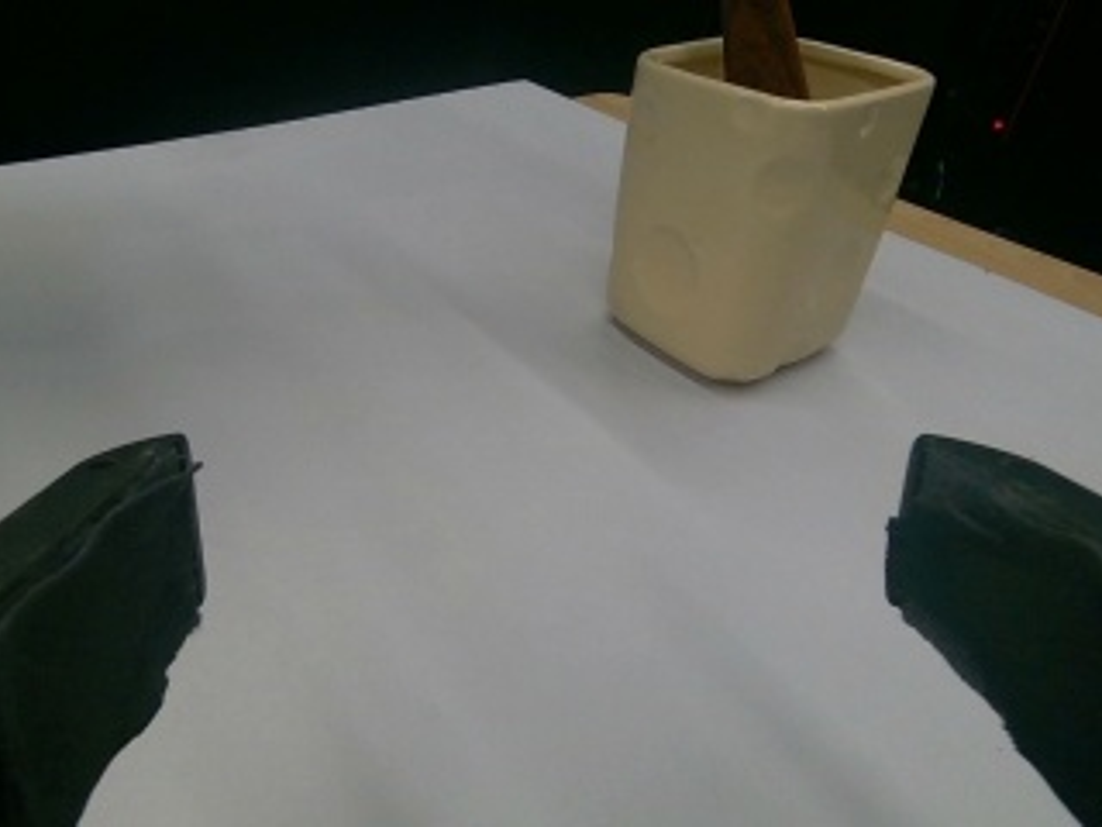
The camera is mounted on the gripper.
the cup grasp width (centimeters):
10.0
the cup depth from viewpoint (centimeters):
23.9
point-to-point distance the brush handle at x=762, y=60–the cup at x=762, y=174 (centimeters):
4.5
